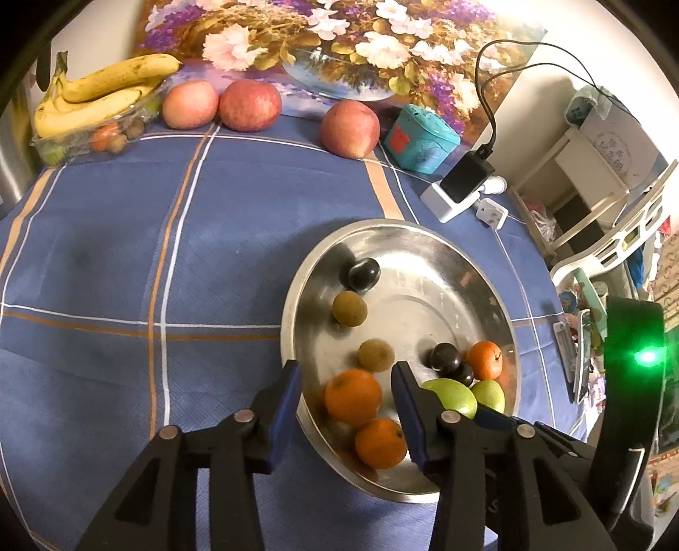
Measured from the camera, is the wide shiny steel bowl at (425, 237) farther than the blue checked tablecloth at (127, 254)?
Yes
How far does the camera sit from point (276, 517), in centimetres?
11.7 cm
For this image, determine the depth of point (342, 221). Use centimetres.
23.5 cm
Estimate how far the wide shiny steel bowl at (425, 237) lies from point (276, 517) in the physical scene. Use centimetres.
25.8 cm
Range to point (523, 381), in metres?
0.253 m
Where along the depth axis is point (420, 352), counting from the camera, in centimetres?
21.3 cm
